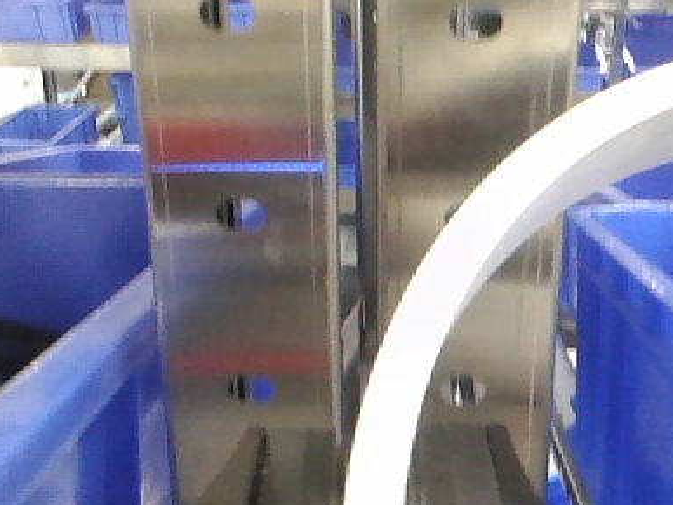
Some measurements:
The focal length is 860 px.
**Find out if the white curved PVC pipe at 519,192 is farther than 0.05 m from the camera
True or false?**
True

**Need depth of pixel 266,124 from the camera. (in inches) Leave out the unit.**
7.9

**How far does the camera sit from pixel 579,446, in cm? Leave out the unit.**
55.4

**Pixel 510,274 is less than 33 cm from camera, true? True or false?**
True

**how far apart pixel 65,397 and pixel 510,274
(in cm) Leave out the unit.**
11.8

